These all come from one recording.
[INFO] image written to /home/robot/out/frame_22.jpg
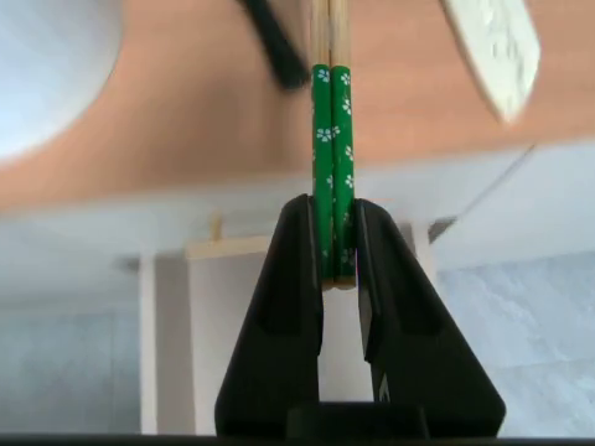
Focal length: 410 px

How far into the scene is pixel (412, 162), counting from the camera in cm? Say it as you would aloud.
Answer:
twenty-seven centimetres
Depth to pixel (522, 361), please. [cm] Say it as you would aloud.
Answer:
ninety-three centimetres
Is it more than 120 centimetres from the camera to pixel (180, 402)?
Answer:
no
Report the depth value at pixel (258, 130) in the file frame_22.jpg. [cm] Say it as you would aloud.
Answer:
twenty-eight centimetres
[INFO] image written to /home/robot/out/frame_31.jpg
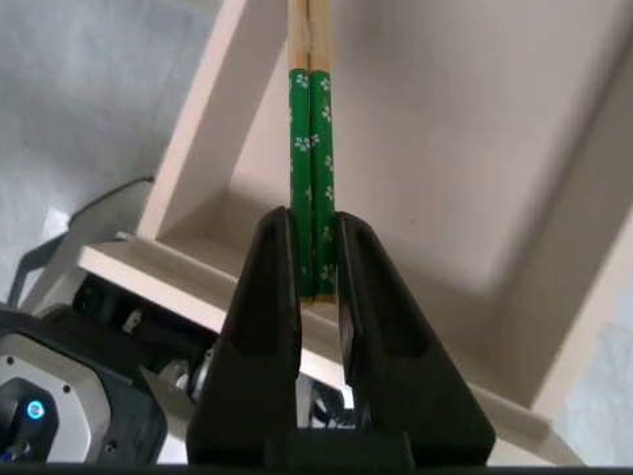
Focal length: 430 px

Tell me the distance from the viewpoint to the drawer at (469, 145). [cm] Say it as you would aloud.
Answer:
forty-nine centimetres
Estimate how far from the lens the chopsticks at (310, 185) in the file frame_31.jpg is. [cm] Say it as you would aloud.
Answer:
sixteen centimetres
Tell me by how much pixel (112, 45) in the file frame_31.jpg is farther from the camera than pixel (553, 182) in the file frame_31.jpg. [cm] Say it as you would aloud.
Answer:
forty-two centimetres
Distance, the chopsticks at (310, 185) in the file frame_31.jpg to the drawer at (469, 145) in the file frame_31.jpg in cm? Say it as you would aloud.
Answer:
thirty-seven centimetres
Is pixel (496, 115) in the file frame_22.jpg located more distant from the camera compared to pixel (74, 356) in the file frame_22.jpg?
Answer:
no
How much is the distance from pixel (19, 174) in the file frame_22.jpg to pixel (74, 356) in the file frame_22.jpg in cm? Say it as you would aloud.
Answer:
eighty-eight centimetres
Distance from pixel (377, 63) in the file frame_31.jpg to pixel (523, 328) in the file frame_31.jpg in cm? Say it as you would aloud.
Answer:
thirty-one centimetres
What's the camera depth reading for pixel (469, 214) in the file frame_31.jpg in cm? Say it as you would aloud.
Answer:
forty-nine centimetres
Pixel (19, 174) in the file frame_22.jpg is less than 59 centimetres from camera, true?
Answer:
yes
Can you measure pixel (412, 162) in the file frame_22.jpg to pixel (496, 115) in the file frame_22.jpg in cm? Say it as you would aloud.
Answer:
seven centimetres
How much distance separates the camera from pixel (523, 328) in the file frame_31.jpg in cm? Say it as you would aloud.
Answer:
forty-one centimetres
